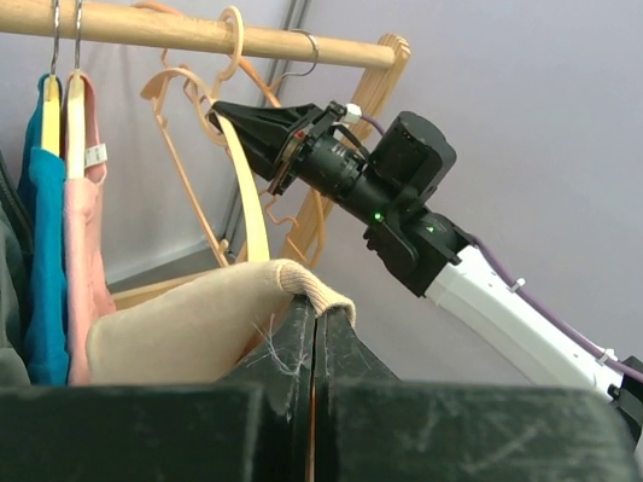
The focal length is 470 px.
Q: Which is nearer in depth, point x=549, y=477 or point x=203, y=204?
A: Point x=549, y=477
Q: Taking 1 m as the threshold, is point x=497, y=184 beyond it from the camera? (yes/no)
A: No
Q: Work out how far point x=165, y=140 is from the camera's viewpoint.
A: Roughly 0.820 m
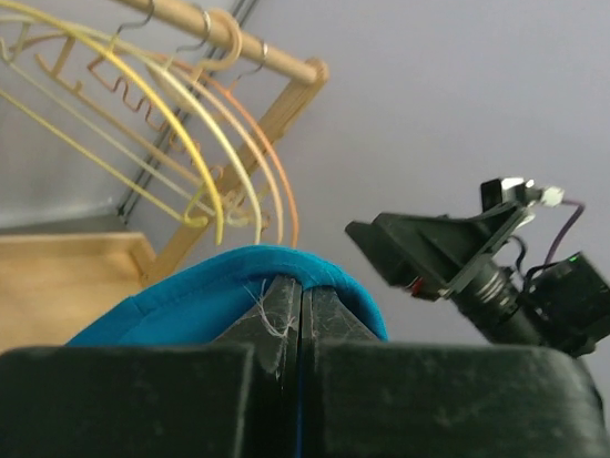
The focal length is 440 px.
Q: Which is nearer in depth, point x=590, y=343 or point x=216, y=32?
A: Point x=590, y=343
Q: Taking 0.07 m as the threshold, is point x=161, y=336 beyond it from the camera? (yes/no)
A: Yes
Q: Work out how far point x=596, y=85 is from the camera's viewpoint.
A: Roughly 0.643 m
